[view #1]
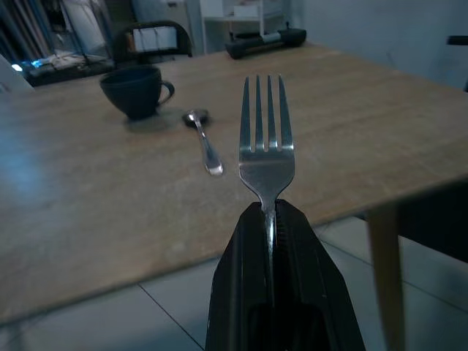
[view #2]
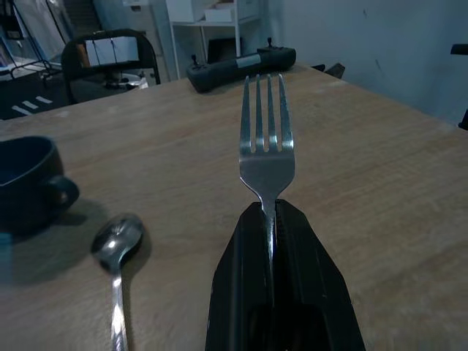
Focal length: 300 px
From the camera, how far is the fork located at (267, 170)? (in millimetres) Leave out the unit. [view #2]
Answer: 122
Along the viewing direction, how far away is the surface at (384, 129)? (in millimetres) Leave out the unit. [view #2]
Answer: 374
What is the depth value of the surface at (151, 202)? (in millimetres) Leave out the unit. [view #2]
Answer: 301
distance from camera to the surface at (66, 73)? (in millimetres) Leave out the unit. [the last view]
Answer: 1168
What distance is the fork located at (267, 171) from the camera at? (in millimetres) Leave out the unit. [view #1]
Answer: 121
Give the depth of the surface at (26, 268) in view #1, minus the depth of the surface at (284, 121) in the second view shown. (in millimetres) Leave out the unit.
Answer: 78
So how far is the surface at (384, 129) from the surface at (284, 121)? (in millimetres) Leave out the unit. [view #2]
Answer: 287
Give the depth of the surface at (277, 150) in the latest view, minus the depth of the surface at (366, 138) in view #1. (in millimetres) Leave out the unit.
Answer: -208
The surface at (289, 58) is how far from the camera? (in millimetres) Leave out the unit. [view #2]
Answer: 576
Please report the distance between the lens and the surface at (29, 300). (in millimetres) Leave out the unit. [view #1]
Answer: 193
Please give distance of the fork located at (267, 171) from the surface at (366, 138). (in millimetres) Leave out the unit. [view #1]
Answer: 259
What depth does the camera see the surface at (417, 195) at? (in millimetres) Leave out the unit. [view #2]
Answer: 259
